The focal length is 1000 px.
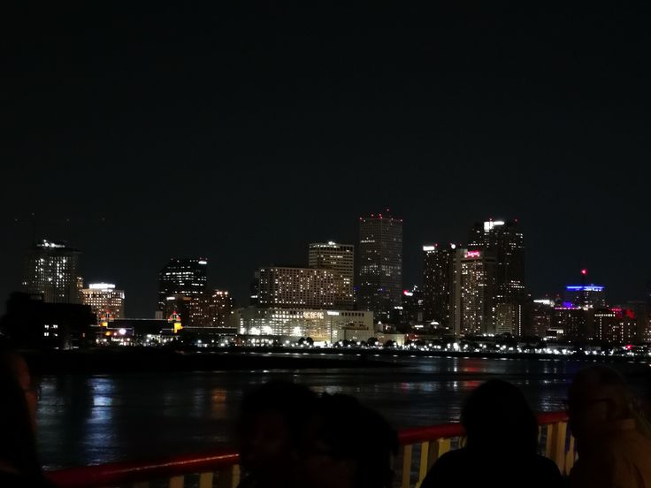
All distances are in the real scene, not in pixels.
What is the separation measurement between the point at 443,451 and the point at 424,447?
231 mm

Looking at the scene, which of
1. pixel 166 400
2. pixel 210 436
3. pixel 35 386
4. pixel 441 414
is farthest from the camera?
pixel 166 400

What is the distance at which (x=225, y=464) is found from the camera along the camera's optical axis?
4.74 metres

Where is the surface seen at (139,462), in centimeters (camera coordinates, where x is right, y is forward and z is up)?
(-79, 426, -93)

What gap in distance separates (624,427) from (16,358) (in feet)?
8.08

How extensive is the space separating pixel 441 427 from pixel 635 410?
7.32 feet

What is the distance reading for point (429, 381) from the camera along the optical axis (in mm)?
74750

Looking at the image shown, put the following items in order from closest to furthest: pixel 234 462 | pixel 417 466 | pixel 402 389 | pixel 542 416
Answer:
1. pixel 234 462
2. pixel 542 416
3. pixel 417 466
4. pixel 402 389

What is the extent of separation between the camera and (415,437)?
595 centimetres

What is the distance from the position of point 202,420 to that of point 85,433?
5746 millimetres

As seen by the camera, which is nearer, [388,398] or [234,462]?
[234,462]

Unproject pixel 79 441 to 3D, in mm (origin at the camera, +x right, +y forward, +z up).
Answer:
(-6682, 27203, -5362)

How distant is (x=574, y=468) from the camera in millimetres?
4164

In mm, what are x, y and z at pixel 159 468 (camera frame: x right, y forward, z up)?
(-712, 4305, -962)

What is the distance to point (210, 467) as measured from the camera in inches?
184

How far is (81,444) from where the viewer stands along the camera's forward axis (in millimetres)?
26469

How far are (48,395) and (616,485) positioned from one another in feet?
171

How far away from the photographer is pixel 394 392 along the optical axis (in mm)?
57344

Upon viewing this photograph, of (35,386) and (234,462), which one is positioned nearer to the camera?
(35,386)

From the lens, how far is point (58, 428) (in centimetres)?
3141

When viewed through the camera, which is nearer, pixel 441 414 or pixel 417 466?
pixel 417 466

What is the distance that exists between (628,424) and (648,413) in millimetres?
1343

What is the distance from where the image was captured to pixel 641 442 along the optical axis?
4090 millimetres
